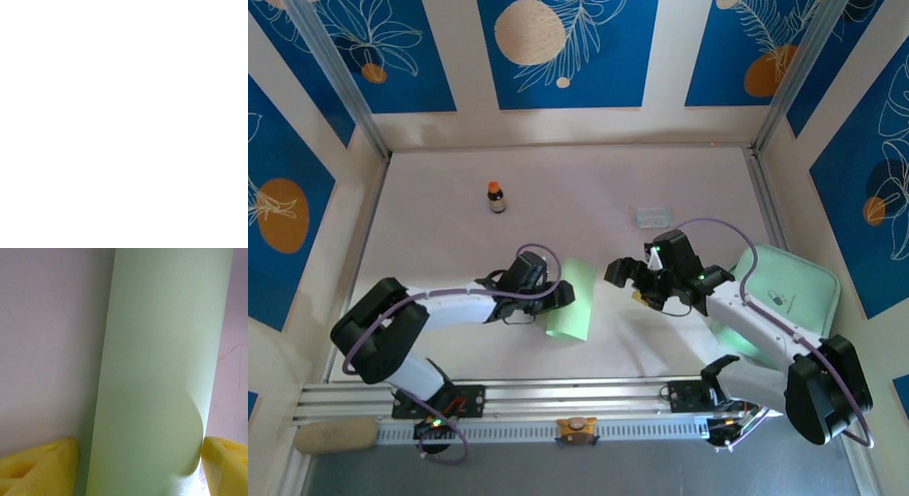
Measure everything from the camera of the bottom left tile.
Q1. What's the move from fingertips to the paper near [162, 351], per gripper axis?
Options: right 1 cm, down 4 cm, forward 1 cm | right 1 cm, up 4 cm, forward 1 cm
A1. right 1 cm, up 4 cm, forward 1 cm

